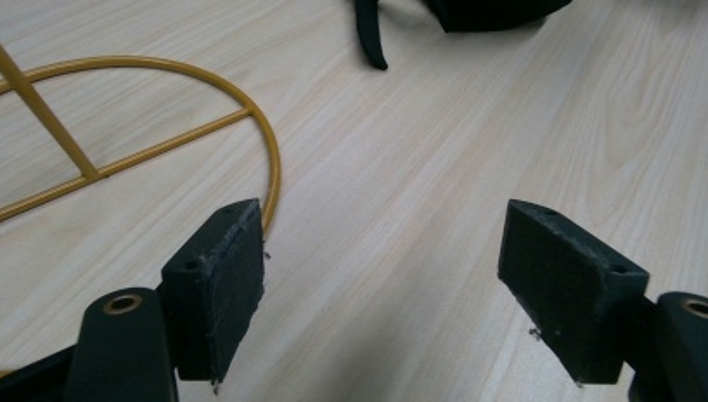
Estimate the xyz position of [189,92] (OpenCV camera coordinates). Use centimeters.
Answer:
(-8.6, -5.7, 19.5)

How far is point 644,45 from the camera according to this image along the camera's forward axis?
0.864 ft

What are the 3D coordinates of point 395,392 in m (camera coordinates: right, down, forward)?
(0.014, 0.065, 0.127)

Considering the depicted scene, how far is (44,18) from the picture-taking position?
8.59 inches

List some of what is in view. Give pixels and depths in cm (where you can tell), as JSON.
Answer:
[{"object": "cap strap", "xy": [369, 33], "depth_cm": 23.5}, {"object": "wire ring", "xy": [274, 156]}]

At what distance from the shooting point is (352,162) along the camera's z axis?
0.591ft

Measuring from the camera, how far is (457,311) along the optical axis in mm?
145

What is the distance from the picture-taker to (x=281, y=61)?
0.709 feet

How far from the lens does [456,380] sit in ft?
0.430

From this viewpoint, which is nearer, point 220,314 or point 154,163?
point 220,314

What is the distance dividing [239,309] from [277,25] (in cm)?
20.5

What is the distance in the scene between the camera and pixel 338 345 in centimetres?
13.4

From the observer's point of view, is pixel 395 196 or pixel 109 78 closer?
pixel 395 196

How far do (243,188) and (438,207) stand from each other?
88 mm

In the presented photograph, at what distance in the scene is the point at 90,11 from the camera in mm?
226

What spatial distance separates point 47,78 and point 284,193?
0.143m

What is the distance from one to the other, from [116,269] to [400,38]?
0.663 feet

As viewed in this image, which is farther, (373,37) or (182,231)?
(373,37)
